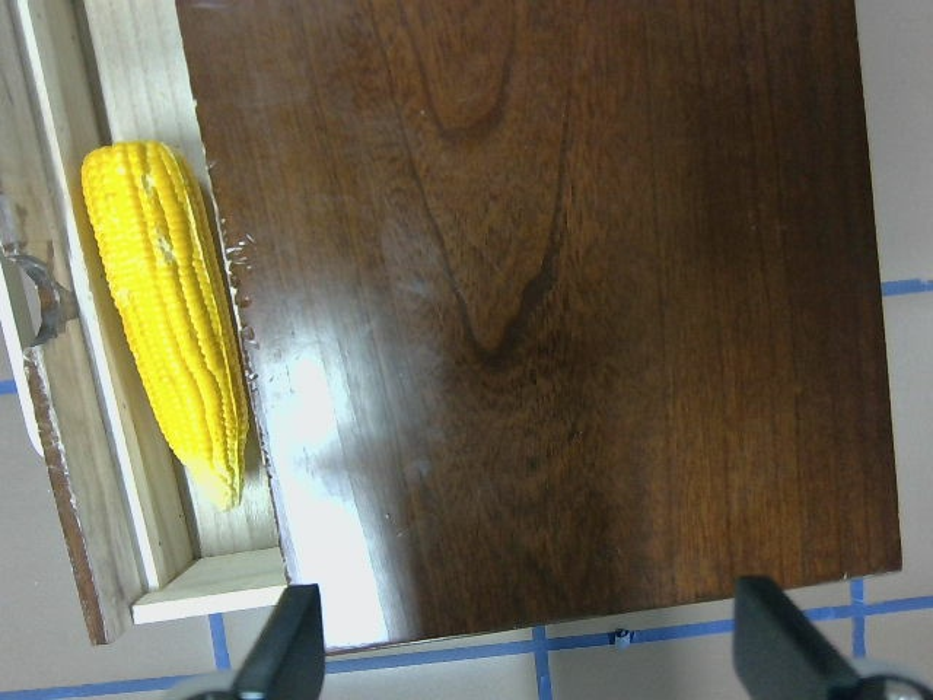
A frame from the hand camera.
What is the corn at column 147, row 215's position relative to the fingertips, in the tool frame (cm)? Roughly is fine. Leave out the unit. Count right and down and forward as positive.
-16, -10, 16
